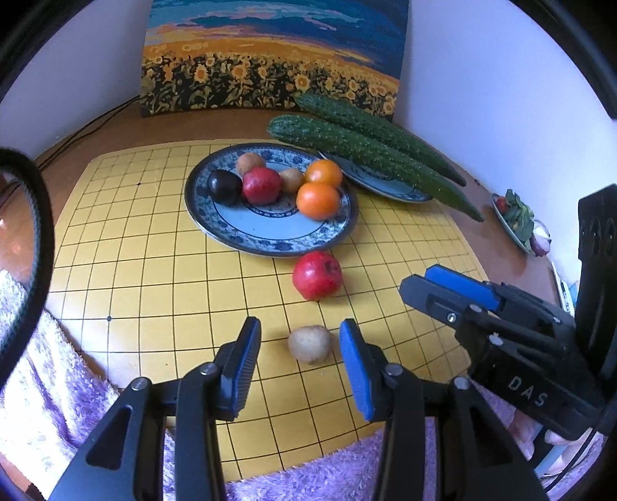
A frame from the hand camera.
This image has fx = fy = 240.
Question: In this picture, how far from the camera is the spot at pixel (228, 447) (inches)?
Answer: 3.6 inches

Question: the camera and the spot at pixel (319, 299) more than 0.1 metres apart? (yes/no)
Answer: yes

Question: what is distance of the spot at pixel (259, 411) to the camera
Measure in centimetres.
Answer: 10.9 centimetres

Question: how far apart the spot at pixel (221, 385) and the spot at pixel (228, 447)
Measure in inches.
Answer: 2.4 inches

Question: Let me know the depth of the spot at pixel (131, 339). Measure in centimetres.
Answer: 11.0 centimetres

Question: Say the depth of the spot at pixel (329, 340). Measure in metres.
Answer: 0.120 metres

